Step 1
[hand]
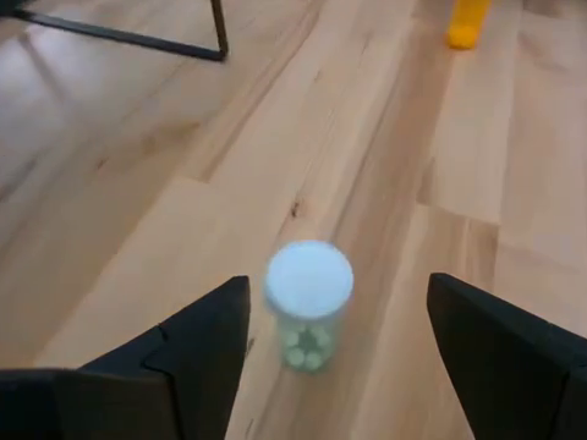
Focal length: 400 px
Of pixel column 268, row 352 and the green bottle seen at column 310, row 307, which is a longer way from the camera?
Pixel column 268, row 352

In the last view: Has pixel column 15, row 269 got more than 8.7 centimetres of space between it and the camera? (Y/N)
Y

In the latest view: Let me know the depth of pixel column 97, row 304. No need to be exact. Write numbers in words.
Eighteen centimetres

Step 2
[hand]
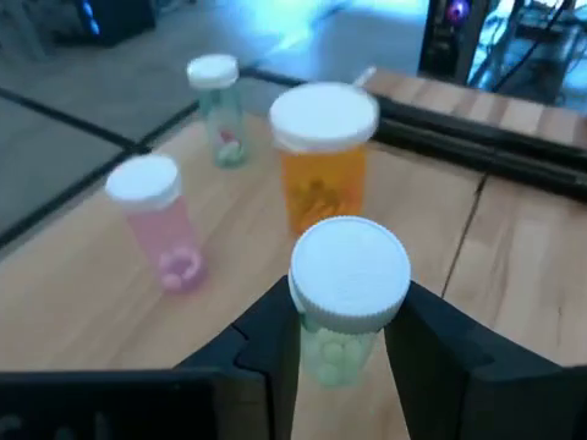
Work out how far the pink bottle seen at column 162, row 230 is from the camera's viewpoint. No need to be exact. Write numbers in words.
Sixteen centimetres

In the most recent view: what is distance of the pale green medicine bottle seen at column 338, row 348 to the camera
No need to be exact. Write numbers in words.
Ten centimetres

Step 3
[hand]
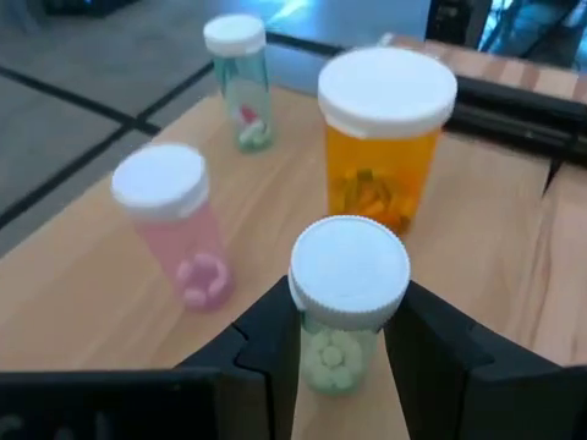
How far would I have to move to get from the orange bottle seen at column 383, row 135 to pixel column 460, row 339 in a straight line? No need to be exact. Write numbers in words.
Seven centimetres

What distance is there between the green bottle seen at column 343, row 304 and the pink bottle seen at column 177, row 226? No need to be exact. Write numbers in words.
Six centimetres

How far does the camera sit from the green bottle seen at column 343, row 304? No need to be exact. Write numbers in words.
Eight centimetres

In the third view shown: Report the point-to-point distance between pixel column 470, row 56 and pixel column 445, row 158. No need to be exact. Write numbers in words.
Twenty-one centimetres

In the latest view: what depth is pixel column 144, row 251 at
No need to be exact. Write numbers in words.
Seventeen centimetres

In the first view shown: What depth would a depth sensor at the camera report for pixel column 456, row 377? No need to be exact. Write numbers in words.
Nine centimetres

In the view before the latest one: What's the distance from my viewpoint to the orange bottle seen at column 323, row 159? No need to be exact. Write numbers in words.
Seventeen centimetres

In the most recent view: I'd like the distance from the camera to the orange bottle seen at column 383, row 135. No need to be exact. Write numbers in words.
Twelve centimetres

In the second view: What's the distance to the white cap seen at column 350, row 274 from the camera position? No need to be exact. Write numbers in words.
Nine centimetres

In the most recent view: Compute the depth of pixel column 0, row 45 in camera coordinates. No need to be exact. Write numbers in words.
Two hundred fifty-nine centimetres

